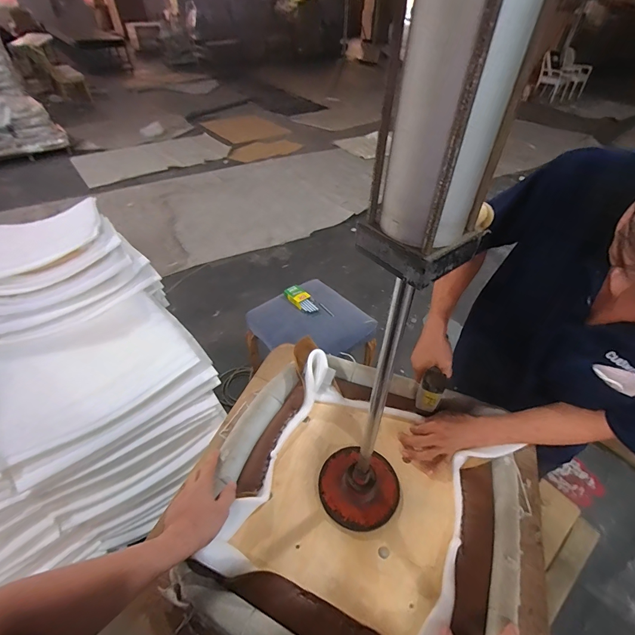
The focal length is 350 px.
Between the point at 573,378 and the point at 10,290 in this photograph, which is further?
the point at 10,290

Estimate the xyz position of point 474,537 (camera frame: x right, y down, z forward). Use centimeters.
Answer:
(26.3, 36.9, 58.3)

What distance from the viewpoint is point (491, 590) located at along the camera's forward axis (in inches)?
20.86

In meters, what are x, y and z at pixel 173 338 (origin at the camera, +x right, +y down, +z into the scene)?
(-0.516, 0.076, 1.242)

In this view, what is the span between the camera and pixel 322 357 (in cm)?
75.8

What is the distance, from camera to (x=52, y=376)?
115.5 centimetres

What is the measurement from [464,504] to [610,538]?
181.6cm

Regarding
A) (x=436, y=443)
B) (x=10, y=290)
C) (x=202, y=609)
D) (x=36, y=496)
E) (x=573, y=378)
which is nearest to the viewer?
(x=202, y=609)

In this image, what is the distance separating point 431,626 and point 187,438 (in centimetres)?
103.5

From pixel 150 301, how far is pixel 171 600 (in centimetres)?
108.1

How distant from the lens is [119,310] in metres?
1.351

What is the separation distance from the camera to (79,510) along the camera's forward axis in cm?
113.0

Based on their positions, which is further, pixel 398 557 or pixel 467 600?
pixel 398 557

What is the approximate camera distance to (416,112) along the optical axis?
0.218 m

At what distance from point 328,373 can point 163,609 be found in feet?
1.592

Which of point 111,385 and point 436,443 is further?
point 111,385

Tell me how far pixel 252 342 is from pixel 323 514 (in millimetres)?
1133

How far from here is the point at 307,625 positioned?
0.512 m

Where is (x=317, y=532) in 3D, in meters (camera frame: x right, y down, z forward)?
(-0.001, 0.364, 0.588)

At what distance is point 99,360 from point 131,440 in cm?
31.5

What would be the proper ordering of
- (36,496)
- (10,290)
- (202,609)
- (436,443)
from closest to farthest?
(202,609) < (436,443) < (36,496) < (10,290)

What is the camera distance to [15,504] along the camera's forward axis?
36.97 inches

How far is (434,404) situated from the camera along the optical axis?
0.683 metres
